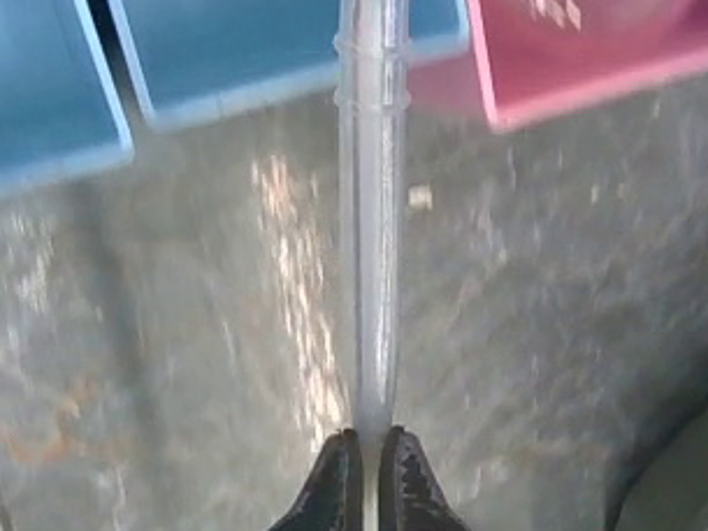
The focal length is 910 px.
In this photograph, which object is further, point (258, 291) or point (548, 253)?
point (548, 253)

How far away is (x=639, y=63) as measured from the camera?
0.738 ft

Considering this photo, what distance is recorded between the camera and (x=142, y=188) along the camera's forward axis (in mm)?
262

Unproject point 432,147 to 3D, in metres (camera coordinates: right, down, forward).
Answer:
(0.025, -0.036, 0.287)

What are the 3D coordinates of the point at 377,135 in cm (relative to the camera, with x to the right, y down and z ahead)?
(0.3, -1.8, 13.1)

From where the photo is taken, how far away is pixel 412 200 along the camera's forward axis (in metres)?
0.289

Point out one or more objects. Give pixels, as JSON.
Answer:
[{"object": "clear pipette", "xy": [374, 168]}]

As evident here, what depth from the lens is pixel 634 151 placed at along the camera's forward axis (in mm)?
310

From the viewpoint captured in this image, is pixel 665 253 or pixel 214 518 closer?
pixel 214 518

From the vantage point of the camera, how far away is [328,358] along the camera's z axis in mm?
291

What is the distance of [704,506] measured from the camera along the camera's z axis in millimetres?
286

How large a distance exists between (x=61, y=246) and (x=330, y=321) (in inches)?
3.29

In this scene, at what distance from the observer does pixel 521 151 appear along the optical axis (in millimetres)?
296

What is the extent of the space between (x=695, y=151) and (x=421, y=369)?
123 mm

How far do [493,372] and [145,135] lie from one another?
139 mm

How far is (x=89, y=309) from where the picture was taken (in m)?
0.264

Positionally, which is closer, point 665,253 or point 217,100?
point 217,100
